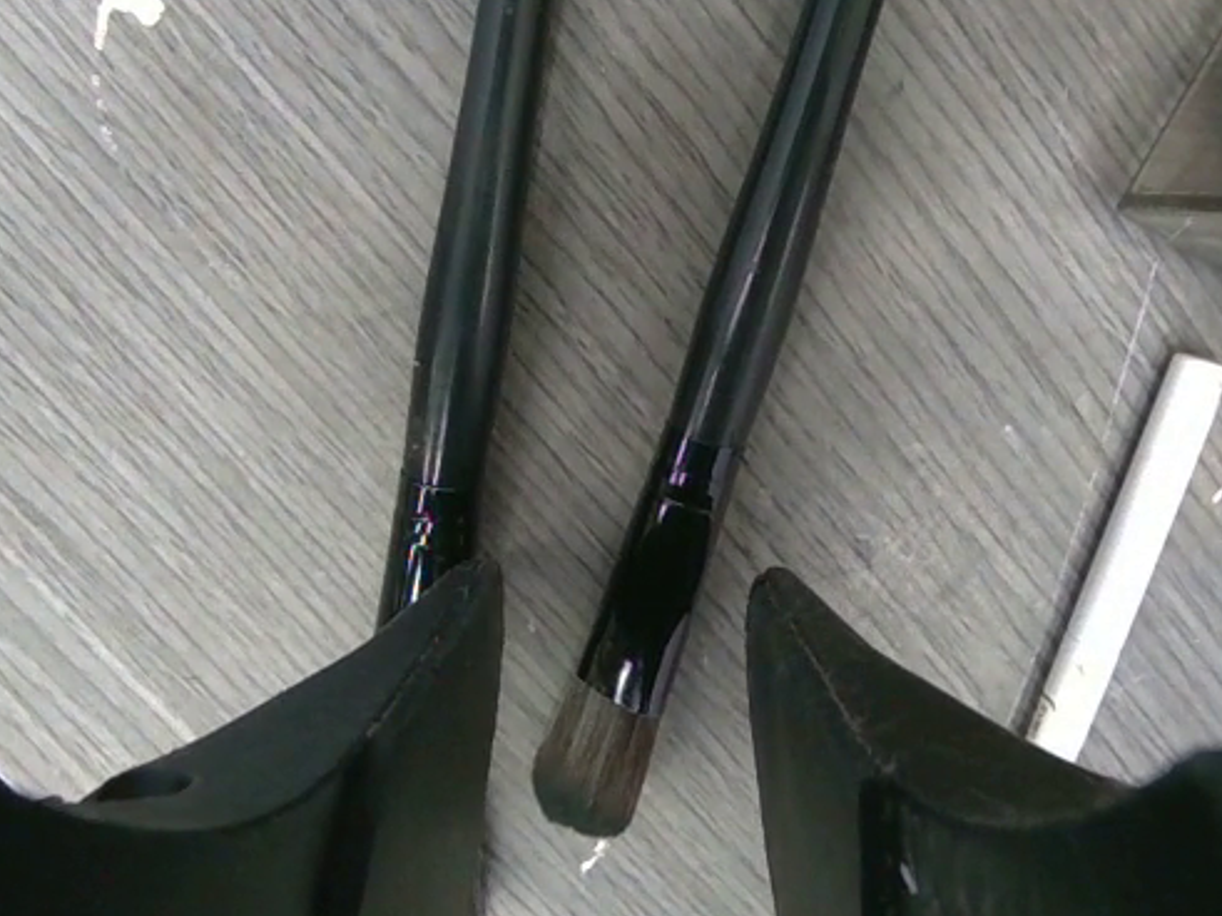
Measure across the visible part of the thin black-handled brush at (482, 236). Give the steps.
Physical size ≈ 1.1 cm
Opposite edges: (436, 230), (518, 241)
Size in pixels = √((518 − 436)² + (241 − 230)²) = 83 px
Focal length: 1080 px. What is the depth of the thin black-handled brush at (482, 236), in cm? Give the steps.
Depth = focal length × physical size / size in pixels = 1080 × 1.1 / 83 = 14.3 cm
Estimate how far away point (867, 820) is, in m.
0.070
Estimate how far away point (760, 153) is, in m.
0.140
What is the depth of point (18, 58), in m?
0.143
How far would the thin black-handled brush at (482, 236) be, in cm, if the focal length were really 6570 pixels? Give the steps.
Depth = focal length × physical size / size in pixels = 6570 × 1.1 / 83 = 87.1 cm
